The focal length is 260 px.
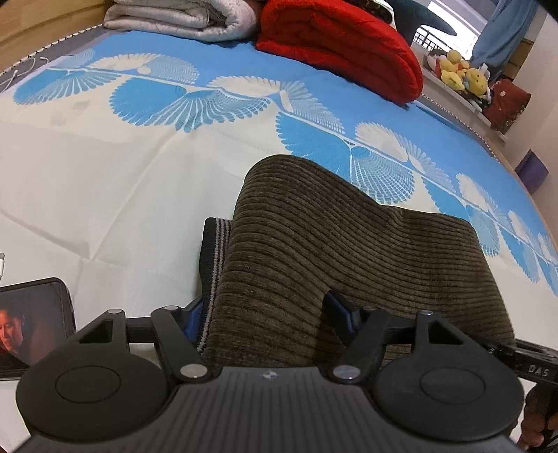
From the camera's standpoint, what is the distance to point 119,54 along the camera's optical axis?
42.8 centimetres

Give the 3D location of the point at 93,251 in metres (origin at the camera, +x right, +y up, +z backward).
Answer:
(-0.150, -0.015, -0.179)

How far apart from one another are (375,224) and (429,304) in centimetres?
8.5

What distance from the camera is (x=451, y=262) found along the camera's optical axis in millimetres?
205

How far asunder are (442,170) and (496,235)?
211 mm

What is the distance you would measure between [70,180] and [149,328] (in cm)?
22.7

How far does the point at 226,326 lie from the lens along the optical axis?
11.1 cm

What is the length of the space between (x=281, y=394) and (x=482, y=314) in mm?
243

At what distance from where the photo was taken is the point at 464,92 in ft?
3.509

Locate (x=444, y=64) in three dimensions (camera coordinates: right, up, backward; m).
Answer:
(1.005, 0.986, -1.024)

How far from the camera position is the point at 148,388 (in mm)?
50

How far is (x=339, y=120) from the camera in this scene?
0.466 meters

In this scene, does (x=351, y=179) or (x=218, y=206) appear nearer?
(x=218, y=206)

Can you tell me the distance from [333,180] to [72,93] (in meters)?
0.447

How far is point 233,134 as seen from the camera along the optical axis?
0.326 m

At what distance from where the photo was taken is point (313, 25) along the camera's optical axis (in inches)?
22.21

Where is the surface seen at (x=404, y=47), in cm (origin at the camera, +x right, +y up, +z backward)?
(40.0, 56.5, -56.6)

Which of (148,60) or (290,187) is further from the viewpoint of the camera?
(148,60)

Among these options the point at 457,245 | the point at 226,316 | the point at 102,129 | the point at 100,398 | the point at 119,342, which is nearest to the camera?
the point at 100,398

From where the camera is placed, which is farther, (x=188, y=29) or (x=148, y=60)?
(x=188, y=29)

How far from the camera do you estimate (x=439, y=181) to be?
472mm

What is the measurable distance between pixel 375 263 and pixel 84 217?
0.819 feet

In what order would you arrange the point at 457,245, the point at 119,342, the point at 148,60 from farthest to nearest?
the point at 148,60 → the point at 457,245 → the point at 119,342
